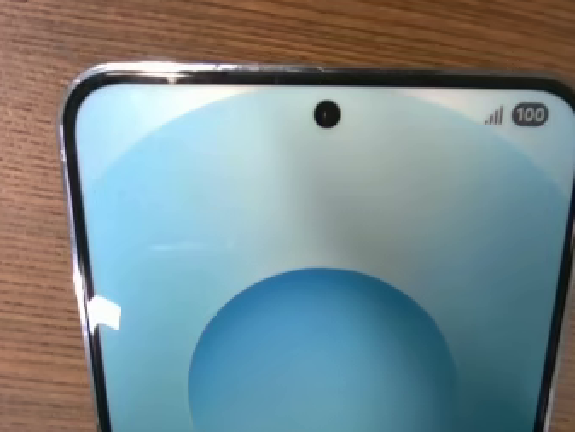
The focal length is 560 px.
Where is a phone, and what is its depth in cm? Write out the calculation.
Pixel: (328, 212)
Opposite edges: (84, 332), (558, 332)
Apparent span = 558 - 84 = 474 px
True span: about 6.9 cm
Distance = focal length * true span / apparent span = 560 * 6.9 / 474 = 8.2 cm
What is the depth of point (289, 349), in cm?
8.1
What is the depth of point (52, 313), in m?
0.168
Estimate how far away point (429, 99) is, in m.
0.070
